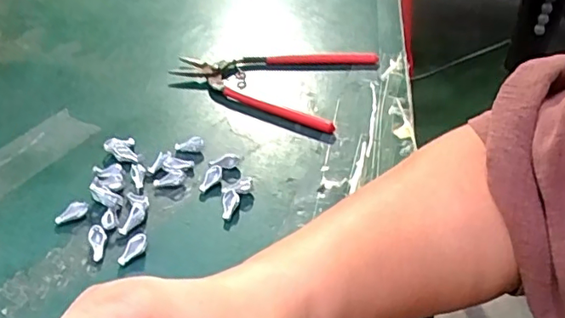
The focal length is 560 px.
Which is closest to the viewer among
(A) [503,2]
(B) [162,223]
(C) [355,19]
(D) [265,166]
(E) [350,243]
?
(E) [350,243]

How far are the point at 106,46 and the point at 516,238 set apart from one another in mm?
390

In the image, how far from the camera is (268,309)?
0.677ft

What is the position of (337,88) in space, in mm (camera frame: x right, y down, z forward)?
(45, -59, 465)

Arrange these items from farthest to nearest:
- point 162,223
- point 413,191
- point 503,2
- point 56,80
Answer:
point 503,2
point 56,80
point 162,223
point 413,191

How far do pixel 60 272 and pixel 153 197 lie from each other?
0.073m

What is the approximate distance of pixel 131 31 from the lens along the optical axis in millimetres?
528

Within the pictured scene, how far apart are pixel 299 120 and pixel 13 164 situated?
206mm

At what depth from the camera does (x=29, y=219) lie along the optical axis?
356 millimetres

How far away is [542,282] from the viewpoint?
11.02 inches

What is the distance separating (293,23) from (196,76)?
12.9 centimetres

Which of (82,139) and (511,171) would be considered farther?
(82,139)

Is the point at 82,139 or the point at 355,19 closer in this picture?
the point at 82,139

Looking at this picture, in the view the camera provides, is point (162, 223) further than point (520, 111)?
Yes

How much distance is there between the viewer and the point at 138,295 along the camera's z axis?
17.9 centimetres

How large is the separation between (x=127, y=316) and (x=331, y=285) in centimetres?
8.9

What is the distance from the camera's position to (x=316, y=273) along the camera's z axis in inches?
9.08

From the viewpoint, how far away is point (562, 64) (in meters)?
0.314

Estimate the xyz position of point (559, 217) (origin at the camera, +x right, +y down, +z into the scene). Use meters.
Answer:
(0.131, 0.027, 0.265)

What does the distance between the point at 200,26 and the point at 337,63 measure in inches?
5.61

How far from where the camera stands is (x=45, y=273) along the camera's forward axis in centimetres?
32.5

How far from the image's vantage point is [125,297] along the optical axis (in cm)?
17.7

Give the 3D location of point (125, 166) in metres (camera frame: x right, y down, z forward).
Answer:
(-0.108, 0.005, 0.387)
